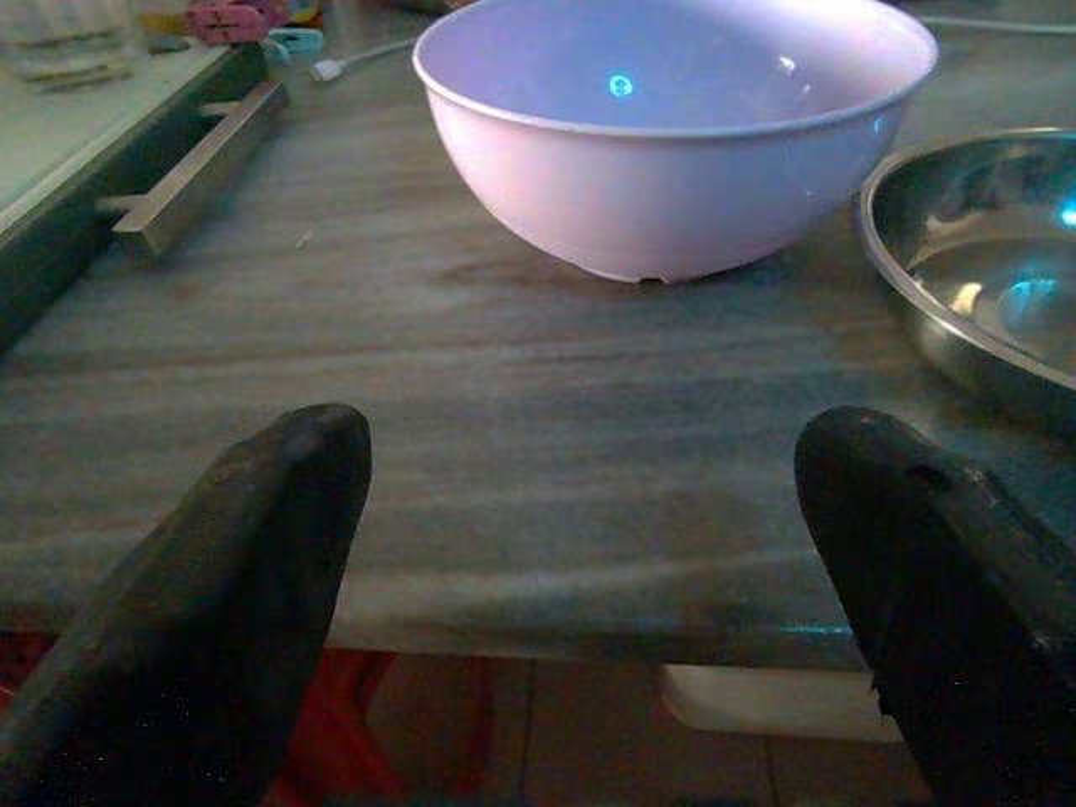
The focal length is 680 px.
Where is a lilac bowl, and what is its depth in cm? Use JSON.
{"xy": [673, 137], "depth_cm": 14.1}
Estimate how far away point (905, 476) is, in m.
0.076
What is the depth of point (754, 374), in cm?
18.3
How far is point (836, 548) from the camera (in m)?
0.089
